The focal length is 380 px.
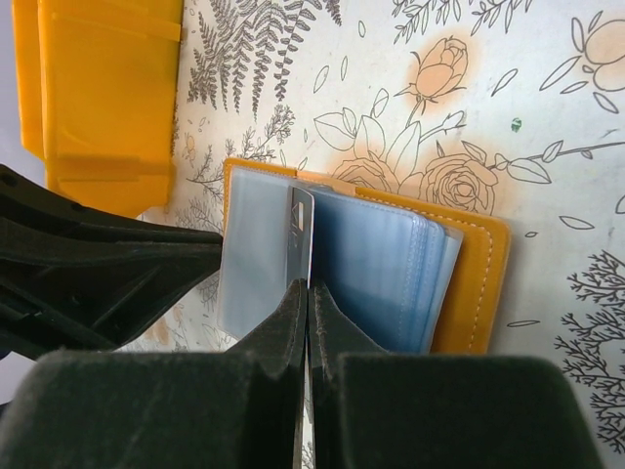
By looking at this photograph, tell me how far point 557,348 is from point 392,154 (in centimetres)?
7.9

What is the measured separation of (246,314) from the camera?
203 millimetres

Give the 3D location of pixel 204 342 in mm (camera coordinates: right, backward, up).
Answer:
(-77, -272, -74)

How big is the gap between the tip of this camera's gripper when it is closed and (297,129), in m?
0.074

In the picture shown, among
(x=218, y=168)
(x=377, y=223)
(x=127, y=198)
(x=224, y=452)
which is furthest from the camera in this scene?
(x=127, y=198)

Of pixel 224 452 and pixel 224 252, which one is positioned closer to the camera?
pixel 224 452

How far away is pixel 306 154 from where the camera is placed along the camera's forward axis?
0.567ft

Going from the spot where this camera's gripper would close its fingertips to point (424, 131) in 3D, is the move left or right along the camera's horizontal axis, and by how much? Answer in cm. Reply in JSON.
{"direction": "right", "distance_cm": 3.9}

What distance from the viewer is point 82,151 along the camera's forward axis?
23.3 cm

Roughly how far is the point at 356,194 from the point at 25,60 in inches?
11.46

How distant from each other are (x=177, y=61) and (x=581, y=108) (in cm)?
24.3

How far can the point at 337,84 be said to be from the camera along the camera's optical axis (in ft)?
0.507

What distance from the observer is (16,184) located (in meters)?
0.186

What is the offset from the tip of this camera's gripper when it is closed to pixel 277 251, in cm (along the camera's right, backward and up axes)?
(-1.5, -2.6, 1.4)

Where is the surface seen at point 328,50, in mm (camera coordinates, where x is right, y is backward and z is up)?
(6, -156, 77)

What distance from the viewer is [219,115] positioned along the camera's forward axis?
22.6cm

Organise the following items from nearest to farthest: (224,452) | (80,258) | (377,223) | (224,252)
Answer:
(224,452), (377,223), (80,258), (224,252)

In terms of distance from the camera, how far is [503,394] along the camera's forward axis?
32 millimetres

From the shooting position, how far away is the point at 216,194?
238 millimetres

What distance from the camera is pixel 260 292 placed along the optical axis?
0.192 m

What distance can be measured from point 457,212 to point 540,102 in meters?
0.036

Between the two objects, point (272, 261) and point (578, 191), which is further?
point (272, 261)

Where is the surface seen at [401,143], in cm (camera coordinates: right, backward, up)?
(3.1, -13.5, 3.4)

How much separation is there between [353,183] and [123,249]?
0.404ft

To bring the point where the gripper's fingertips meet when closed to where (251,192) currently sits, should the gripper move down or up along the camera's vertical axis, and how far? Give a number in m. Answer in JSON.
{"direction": "up", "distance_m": 0.042}

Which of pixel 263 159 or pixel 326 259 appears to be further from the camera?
pixel 263 159
